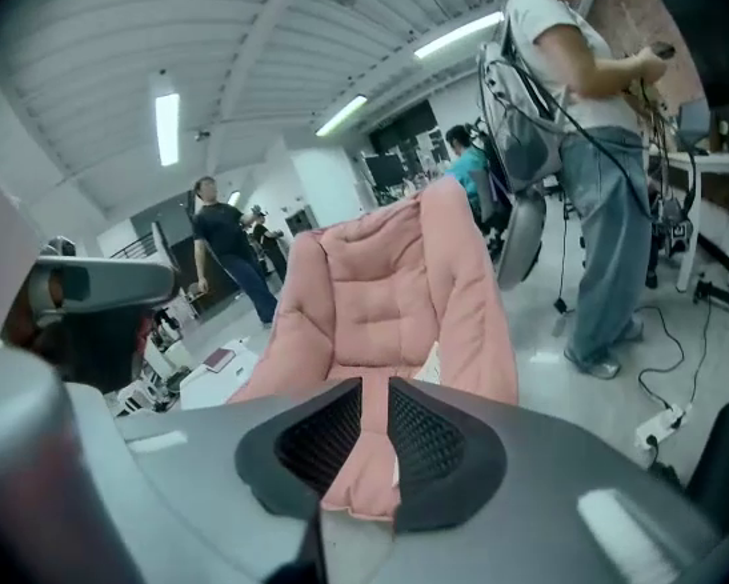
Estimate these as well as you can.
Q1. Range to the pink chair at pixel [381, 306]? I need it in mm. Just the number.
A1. 613

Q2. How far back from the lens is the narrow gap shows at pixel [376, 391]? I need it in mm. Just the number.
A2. 513

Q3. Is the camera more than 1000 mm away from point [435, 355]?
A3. No

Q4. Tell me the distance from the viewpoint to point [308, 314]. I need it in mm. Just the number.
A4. 647

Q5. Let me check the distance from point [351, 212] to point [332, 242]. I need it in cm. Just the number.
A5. 344.1

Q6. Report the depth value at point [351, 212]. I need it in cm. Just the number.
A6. 381.5

